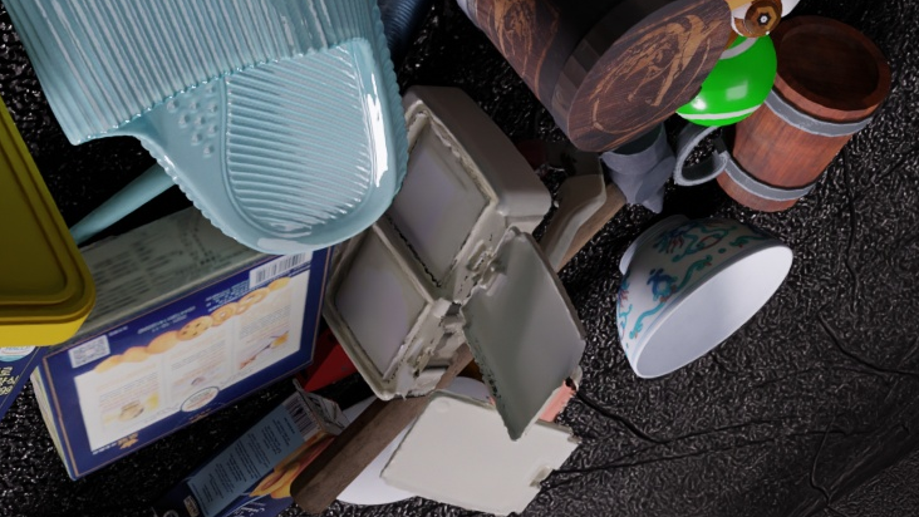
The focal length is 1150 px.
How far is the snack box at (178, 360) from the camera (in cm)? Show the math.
Edges: (35, 395), (329, 250)
Actual span across the view ≈ 15.8 cm
Span in the image = √((329 - 35)² + (395 - 250)²) = 328 px
Distance = focal length × actual span / span in the image = 1150 × 15.8 / 328 = 55.4 cm
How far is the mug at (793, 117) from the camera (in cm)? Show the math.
Edges: (846, 24), (759, 210)
Actual span across the view ≈ 13.3 cm
Span in the image = √((846 - 759)² + (210 - 24)²) = 205 px
Distance = focal length × actual span / span in the image = 1150 × 13.3 / 205 = 74.6 cm
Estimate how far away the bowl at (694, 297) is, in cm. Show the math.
Edges: (619, 266), (791, 266)
Actual span across the view ≈ 13.0 cm
Span in the image = 791 - 619 = 172 px
Distance = focal length × actual span / span in the image = 1150 × 13.0 / 172 = 86.9 cm
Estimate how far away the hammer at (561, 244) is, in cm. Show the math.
Edges: (295, 502), (669, 143)
Actual span across the view ≈ 32.5 cm
Span in the image = √((669 - 295)² + (502 - 143)²) = 518 px
Distance = focal length × actual span / span in the image = 1150 × 32.5 / 518 = 72.2 cm
